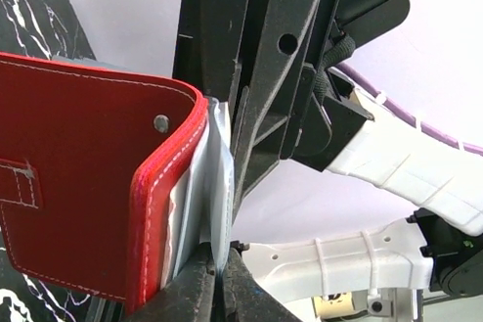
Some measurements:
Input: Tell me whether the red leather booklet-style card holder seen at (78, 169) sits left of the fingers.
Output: Yes
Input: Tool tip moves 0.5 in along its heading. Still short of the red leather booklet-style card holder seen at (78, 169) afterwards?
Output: Yes
